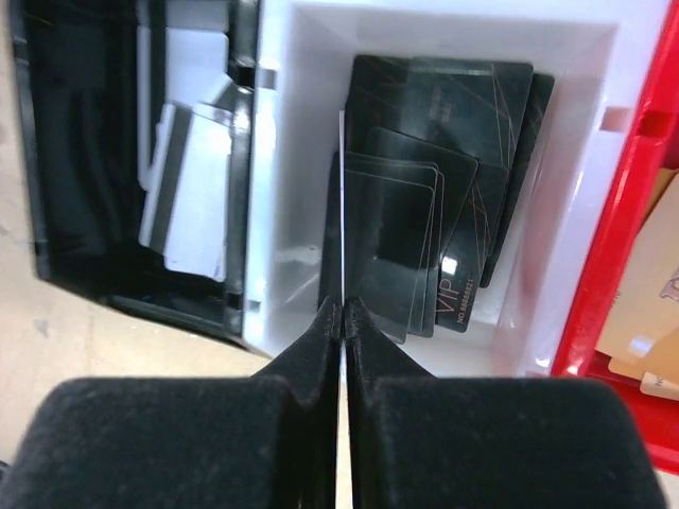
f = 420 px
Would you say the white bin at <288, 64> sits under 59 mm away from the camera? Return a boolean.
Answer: false
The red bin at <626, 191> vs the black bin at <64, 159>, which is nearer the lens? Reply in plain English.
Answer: The red bin is nearer.
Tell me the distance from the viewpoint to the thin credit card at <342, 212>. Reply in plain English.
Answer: 208 mm.
